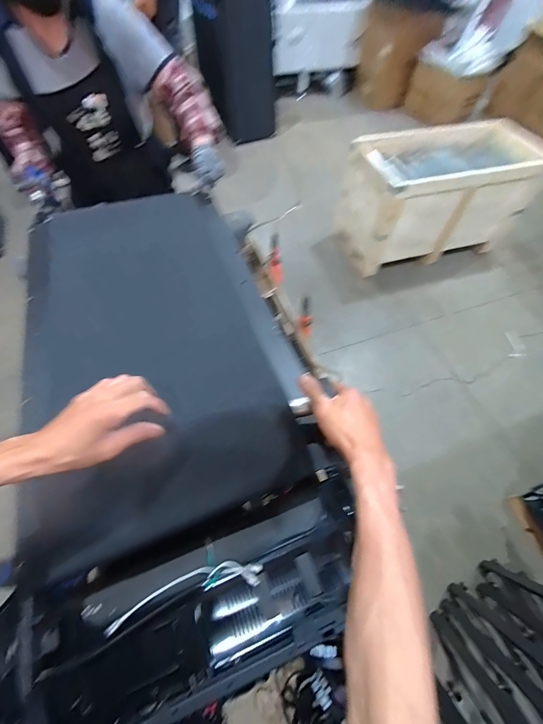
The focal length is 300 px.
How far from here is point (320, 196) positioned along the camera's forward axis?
2134 mm

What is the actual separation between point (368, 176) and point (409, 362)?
1112mm

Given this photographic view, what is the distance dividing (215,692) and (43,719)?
20.7cm

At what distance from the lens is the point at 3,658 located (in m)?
0.403

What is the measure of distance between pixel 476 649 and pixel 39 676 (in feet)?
4.190

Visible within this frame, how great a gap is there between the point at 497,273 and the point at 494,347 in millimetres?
612

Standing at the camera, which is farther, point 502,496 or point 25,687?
point 502,496

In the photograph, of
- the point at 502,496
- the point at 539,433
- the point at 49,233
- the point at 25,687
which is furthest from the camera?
the point at 539,433

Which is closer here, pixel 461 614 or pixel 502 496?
pixel 461 614

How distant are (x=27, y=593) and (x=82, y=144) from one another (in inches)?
45.40

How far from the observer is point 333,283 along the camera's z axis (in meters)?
2.105

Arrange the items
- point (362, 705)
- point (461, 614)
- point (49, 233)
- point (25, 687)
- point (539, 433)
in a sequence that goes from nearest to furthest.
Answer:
point (362, 705), point (25, 687), point (49, 233), point (461, 614), point (539, 433)

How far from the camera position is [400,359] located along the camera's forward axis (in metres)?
1.633

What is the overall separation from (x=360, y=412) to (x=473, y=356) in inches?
68.32

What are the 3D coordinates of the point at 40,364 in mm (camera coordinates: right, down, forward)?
(-685, 6, 898)

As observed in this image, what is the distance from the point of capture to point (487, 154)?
184.8cm

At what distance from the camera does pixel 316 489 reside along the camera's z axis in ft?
1.716

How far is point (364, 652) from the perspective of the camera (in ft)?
0.851

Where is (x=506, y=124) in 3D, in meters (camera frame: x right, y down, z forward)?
(1.449, -1.466, 1.861)

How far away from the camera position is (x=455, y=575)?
1172 mm

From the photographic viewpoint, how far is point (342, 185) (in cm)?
198.9

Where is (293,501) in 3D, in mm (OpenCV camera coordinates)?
(38, 238, 514)

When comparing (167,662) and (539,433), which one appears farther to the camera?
(539,433)
